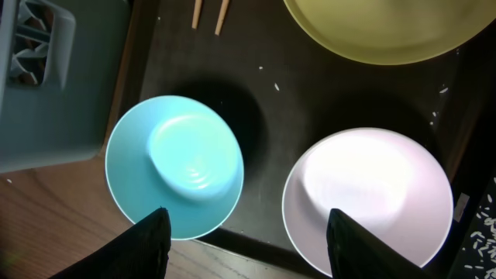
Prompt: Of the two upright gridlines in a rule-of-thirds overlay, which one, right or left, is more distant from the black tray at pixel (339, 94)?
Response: Left

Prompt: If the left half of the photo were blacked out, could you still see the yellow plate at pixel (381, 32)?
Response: Yes

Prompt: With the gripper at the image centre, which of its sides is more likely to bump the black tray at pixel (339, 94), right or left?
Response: Right

